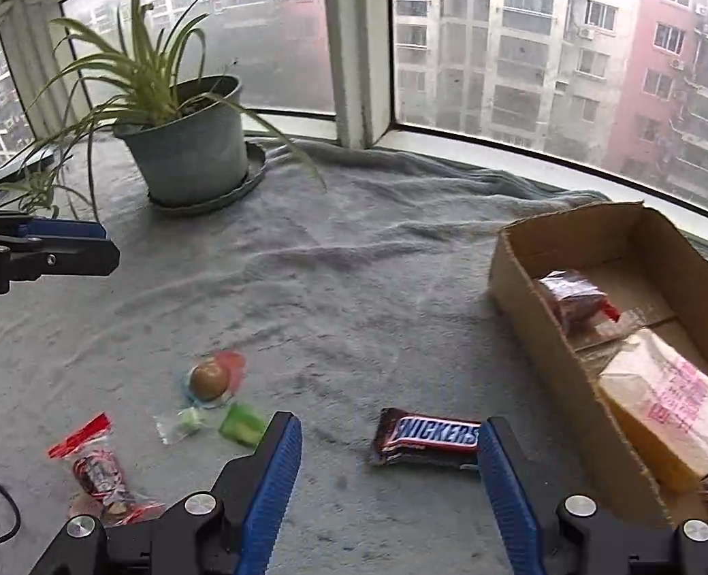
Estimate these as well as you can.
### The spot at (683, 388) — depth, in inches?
approximately 7.8 inches

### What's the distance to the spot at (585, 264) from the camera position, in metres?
approximately 0.327 metres

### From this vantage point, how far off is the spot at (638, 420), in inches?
approximately 7.6 inches

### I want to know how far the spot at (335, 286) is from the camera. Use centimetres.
approximately 34.0 centimetres

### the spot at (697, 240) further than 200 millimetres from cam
yes

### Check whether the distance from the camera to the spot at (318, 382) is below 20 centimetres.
no

